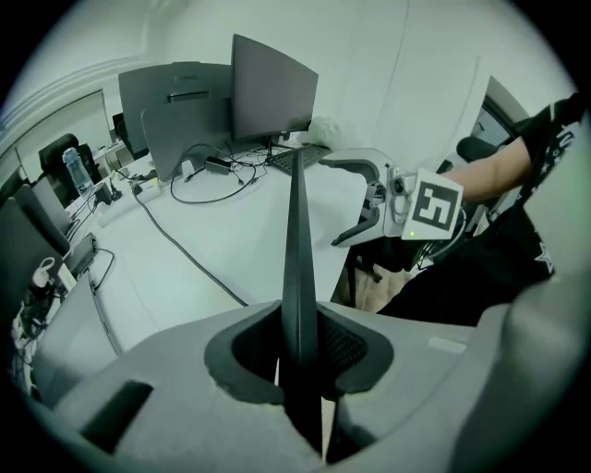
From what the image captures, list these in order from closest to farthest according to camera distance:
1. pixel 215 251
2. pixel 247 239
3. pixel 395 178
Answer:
pixel 395 178
pixel 215 251
pixel 247 239

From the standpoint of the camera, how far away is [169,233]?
253mm

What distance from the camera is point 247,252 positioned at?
0.865ft

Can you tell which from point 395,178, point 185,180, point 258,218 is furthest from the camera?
point 185,180

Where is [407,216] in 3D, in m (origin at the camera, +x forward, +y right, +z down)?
(0.150, 0.143, -0.022)

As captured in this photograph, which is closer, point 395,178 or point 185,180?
point 395,178

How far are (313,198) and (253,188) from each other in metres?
0.191

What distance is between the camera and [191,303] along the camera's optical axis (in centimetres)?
17.9

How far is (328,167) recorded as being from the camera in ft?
2.127

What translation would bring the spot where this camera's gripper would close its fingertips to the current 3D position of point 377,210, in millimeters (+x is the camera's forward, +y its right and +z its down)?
(82, 115, -90)

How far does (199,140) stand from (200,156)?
0.194ft

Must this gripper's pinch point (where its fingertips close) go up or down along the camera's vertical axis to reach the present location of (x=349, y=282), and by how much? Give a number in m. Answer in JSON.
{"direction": "down", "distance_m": 0.316}

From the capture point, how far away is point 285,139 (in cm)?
81.3

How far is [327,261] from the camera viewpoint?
0.280 metres

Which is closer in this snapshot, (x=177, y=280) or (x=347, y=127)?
(x=177, y=280)

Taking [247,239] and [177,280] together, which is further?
[247,239]

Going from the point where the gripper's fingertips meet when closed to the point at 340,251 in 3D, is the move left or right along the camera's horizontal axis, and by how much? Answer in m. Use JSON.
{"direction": "right", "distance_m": 0.092}

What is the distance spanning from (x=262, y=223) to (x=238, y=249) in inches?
3.55

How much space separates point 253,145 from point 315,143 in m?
0.407

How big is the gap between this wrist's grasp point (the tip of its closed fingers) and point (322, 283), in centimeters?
14.8

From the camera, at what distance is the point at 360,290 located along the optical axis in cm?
107.3

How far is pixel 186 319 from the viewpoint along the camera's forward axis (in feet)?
0.528

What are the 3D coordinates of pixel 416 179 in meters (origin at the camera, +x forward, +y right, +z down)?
(0.136, 0.151, -0.069)

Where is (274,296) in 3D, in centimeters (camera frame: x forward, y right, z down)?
(21.7, -3.5, 10.2)

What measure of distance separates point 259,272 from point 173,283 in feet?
0.520

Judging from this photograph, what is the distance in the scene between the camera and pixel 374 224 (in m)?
0.198

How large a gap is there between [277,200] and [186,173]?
1.166 ft
